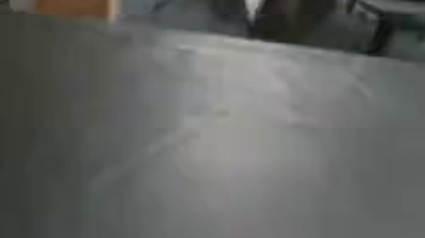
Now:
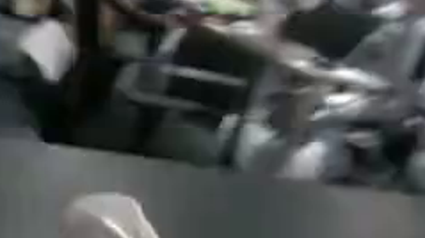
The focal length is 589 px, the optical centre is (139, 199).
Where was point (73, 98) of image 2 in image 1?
[291, 6]
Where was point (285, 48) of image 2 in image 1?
out of view
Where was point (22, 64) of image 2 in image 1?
out of view
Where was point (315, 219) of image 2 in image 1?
out of view
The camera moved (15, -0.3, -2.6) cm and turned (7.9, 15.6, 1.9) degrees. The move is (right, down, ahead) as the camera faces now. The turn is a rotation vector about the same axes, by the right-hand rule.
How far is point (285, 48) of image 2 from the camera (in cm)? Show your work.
Same point in image 1: out of view, so can't triangulate
Estimated depth ≈ 191.3 cm
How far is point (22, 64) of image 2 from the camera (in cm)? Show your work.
Same point in image 1: out of view, so can't triangulate
Estimated depth ≈ 390.1 cm
